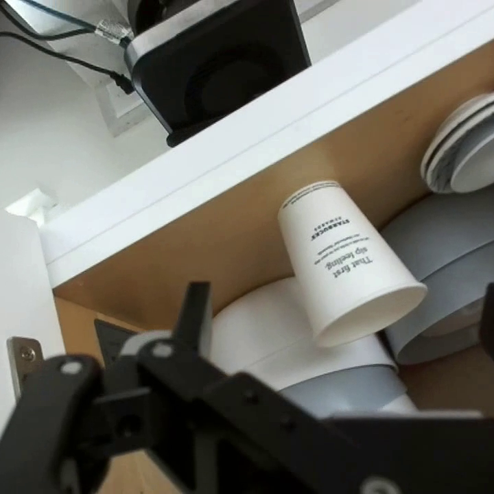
<question>What's the grasp width for the white paper cup? Answer in centimetres.</question>
<answer>6.5</answer>
<question>The length of the white paper cup is what? Answer in centimetres.</question>
<answer>11.2</answer>
<question>What's the depth to the white paper cup? Answer in centimetres.</question>
<answer>31.9</answer>
